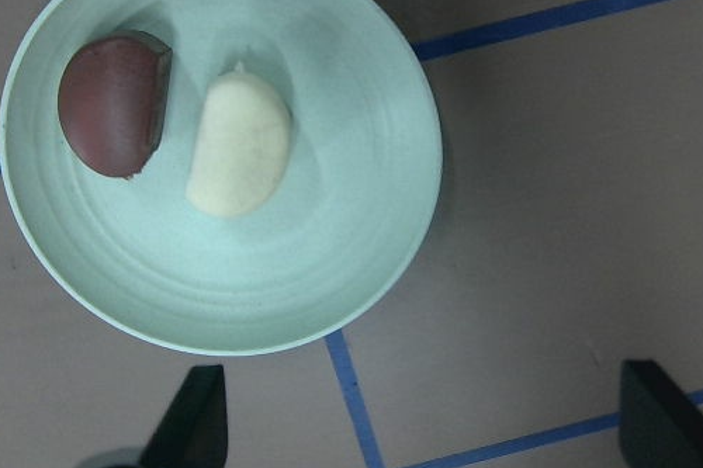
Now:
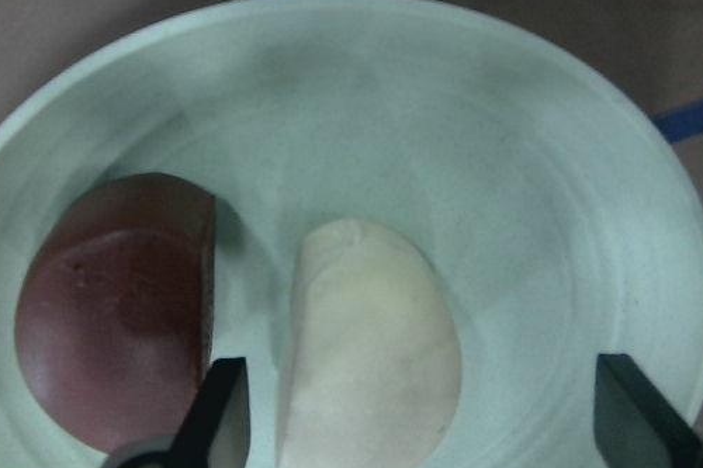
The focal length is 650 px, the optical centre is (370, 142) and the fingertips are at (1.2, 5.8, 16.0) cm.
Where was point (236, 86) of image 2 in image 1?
out of view
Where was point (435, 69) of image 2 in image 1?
out of view
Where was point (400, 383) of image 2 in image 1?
[251, 144]
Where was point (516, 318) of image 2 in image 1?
[338, 154]
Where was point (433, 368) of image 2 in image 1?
[271, 140]
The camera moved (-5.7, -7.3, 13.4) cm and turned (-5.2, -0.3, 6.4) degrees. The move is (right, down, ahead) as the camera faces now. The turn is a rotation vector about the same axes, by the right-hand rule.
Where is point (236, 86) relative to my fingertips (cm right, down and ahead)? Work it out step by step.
In image 1: out of view, so can't triangulate
Estimated depth ≈ 15.3 cm
Right of the camera = (x - centre x) · depth / focal length = (236 - 370) · 15.3 / 650 = -3.2 cm
Down from the camera = (y - centre y) · depth / focal length = (86 - 142) · 15.3 / 650 = -1.3 cm
From the fingertips = (right, down, depth) - fingertips = (-3.2, -1.3, 15.3) - (1.2, 5.8, 16.0) = (-4.4, -7.1, -0.7) cm
Between the fingers? no
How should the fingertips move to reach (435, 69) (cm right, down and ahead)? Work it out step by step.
In image 1: out of view, so can't triangulate
Estimated depth ≈ 15.3 cm
Right of the camera = (x - centre x) · depth / focal length = (435 - 370) · 15.3 / 650 = 1.5 cm
Down from the camera = (y - centre y) · depth / focal length = (69 - 142) · 15.3 / 650 = -1.7 cm
From the fingertips = (right, down, depth) - fingertips = (1.5, -1.7, 15.3) - (1.2, 5.8, 16.0) = (0.3, -7.5, -0.7) cm
Between the fingers? no
